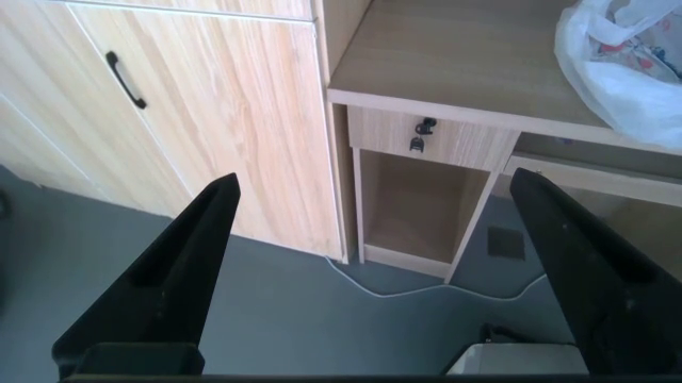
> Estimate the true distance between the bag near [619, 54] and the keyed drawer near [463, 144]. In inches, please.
11.9 inches or so.
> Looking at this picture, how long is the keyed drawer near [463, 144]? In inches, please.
I'd guess 11.2 inches.
